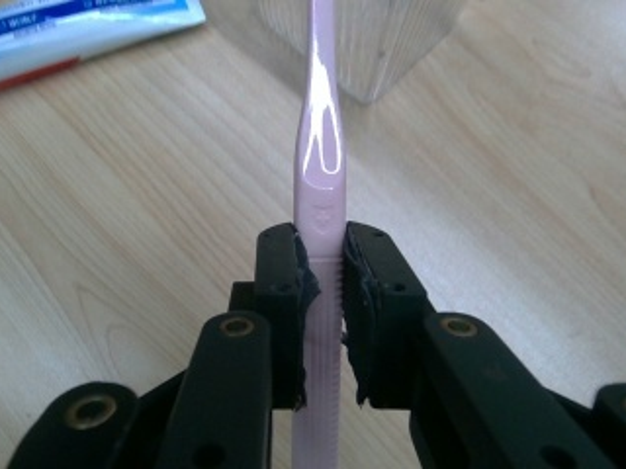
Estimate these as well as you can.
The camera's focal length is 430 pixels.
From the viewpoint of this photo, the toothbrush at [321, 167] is 9 centimeters away.
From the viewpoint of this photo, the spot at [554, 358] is 22 centimeters away.
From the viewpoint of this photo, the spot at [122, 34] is 24 centimeters away.
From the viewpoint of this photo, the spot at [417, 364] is 8 centimeters away.
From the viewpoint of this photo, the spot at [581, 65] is 25 centimeters away.
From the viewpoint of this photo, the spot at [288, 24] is 24 centimeters away.
